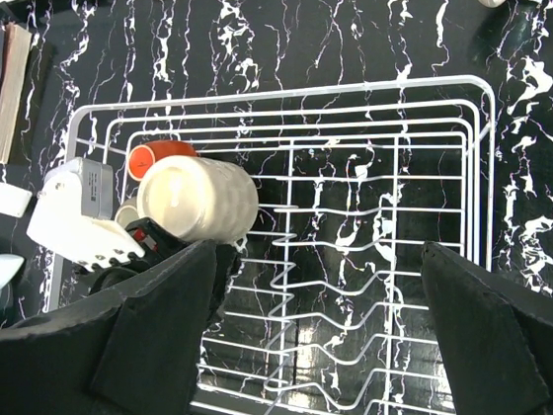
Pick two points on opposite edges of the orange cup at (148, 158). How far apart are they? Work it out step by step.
Real size ≈ 6.5 cm
Opposite edges: (127, 168), (185, 142)
Size in the image = sqrt((185 - 127)^2 + (168 - 142)^2) = 64 px
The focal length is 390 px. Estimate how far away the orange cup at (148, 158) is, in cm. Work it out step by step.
Distance from the camera = focal length * real size / size in the image = 390 * 6.5 / 64 = 39.6 cm
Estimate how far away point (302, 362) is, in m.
0.41
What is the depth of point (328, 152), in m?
0.42
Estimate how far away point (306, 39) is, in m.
0.45
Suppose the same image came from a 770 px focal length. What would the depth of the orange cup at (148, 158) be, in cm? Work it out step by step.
Distance from the camera = focal length * real size / size in the image = 770 * 6.5 / 64 = 78.2 cm
